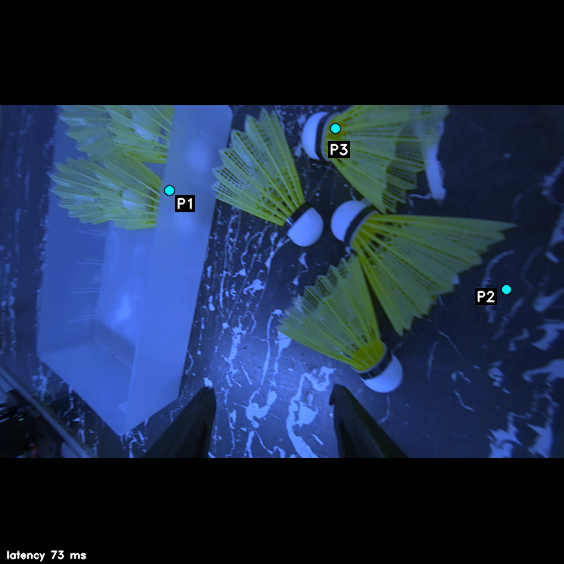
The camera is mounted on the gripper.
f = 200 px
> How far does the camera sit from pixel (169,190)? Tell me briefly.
I'd estimate 14.8 centimetres.
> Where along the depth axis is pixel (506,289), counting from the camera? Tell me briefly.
Somewhere near 11.5 centimetres.
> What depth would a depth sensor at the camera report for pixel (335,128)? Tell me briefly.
Somewhere near 12.2 centimetres.
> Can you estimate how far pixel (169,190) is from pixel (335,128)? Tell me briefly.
12.2 centimetres or so.
